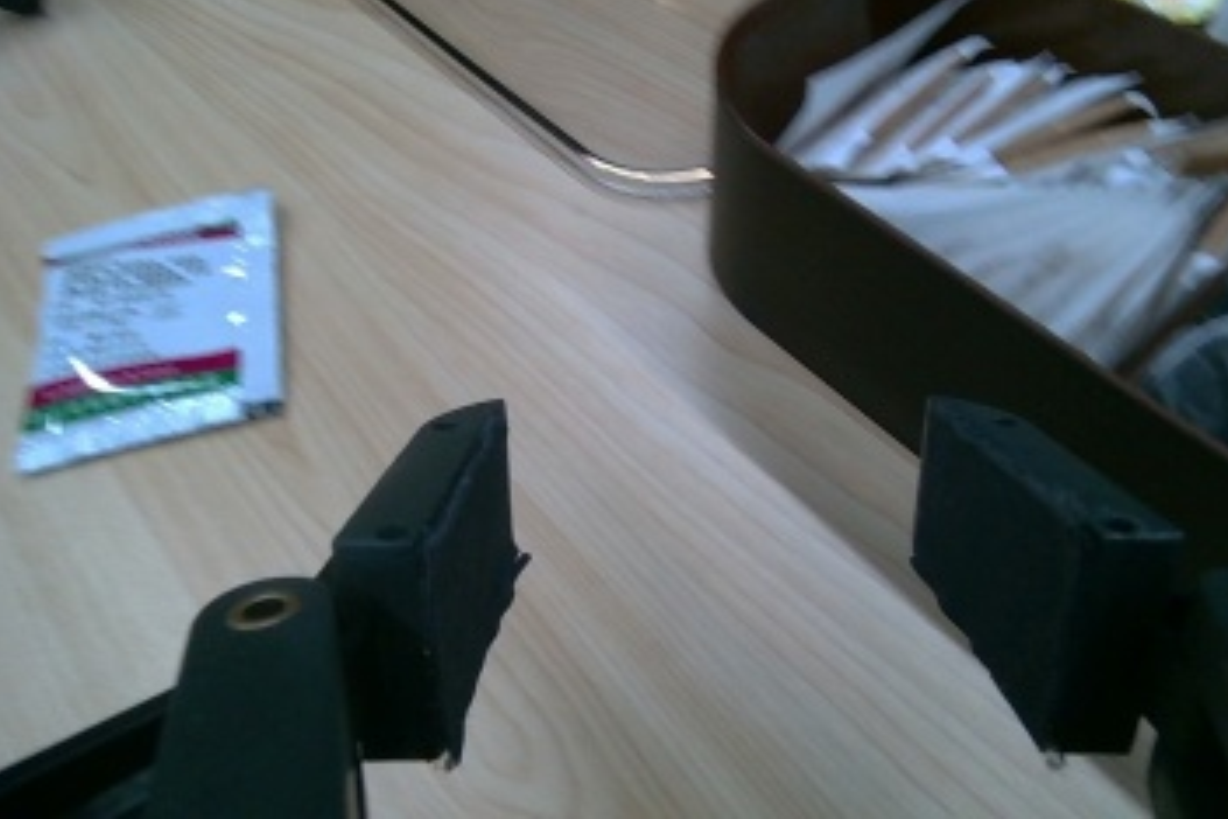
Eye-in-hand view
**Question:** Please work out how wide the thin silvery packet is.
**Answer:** 7.1 centimetres

